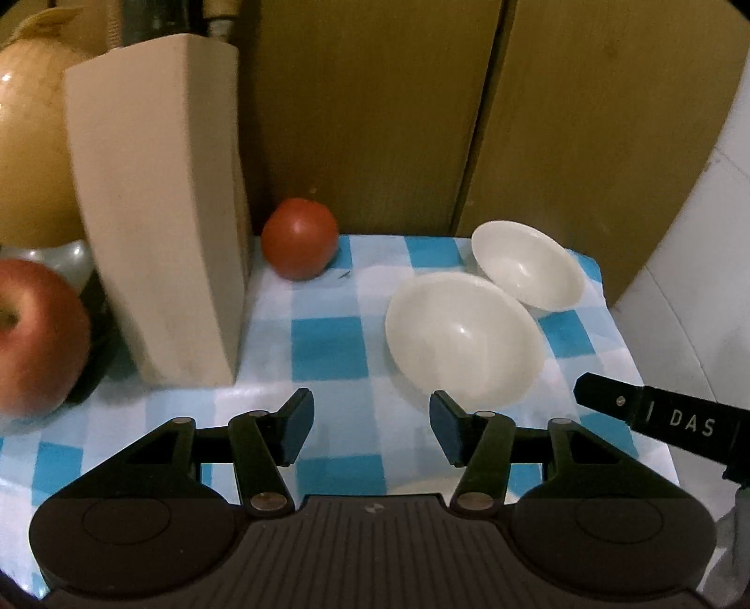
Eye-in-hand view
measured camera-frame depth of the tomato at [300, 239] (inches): 10.5
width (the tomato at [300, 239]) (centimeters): 6.3
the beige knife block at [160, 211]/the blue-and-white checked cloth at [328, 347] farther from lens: blue-and-white checked cloth
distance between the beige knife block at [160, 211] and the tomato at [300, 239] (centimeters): 13.1
